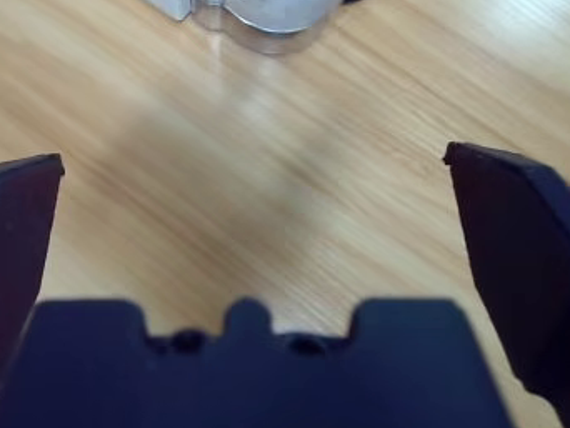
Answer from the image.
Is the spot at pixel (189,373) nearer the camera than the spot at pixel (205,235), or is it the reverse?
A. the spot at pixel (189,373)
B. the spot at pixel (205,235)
A. the spot at pixel (189,373)
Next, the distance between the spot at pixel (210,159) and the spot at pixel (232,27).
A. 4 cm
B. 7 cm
B. 7 cm
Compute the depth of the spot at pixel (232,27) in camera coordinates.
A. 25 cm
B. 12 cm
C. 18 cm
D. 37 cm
A. 25 cm
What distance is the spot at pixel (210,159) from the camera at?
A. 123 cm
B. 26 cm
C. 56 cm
B. 26 cm
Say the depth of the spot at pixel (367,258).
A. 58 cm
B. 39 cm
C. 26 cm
C. 26 cm
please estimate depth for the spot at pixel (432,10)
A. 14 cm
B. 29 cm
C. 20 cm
B. 29 cm
